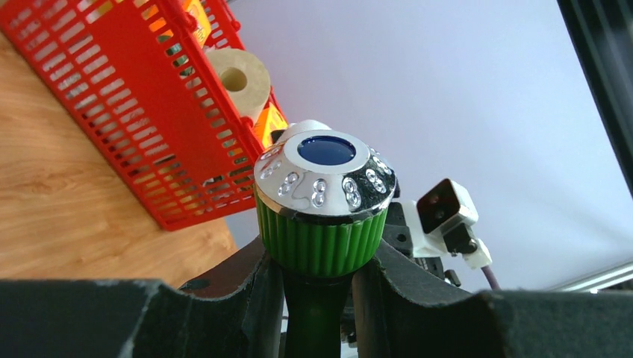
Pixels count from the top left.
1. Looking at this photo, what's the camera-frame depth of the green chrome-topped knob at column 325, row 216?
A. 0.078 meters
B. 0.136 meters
A
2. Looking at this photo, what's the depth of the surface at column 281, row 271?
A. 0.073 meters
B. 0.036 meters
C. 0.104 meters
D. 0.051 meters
C
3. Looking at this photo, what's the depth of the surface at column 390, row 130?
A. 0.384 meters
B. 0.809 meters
B
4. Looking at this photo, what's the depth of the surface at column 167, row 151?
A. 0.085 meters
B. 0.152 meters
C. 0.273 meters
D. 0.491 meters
D
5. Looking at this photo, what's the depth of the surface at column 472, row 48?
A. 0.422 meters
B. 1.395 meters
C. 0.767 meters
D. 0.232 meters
C
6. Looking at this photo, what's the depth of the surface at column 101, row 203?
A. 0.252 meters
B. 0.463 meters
B
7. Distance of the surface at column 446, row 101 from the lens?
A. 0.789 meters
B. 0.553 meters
A
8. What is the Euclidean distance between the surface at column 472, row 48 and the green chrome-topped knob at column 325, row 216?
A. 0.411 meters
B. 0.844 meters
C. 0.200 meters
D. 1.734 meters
B
